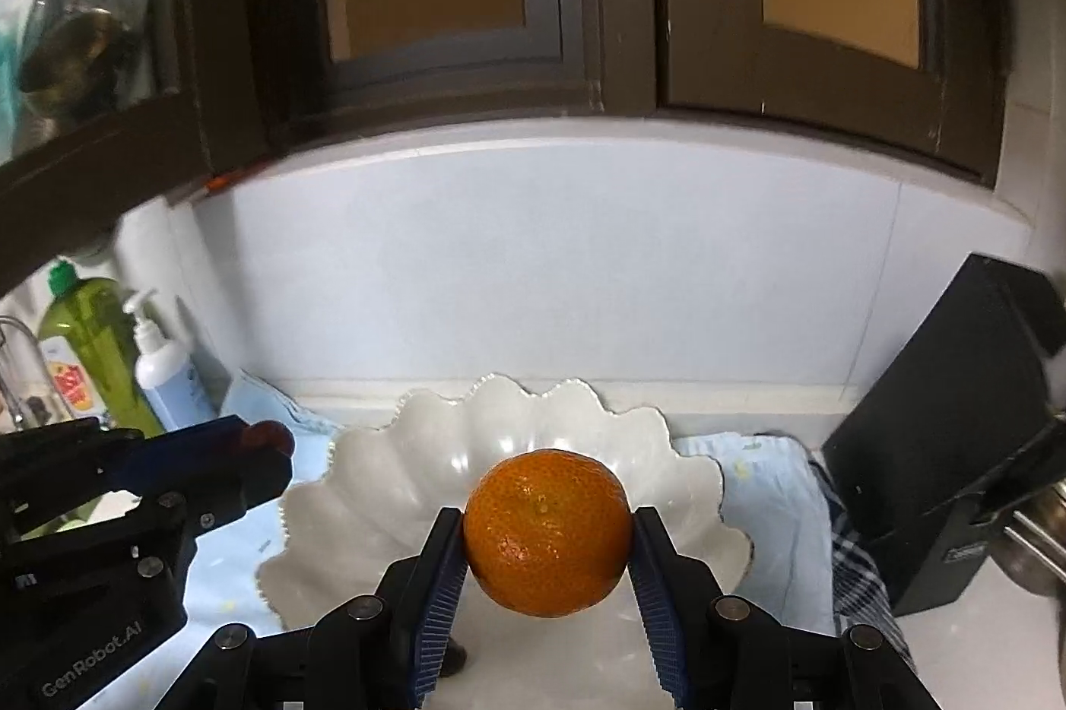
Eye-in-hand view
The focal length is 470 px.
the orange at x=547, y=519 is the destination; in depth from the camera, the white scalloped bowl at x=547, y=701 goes closer
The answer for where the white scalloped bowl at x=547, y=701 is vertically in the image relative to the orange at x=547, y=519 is down.
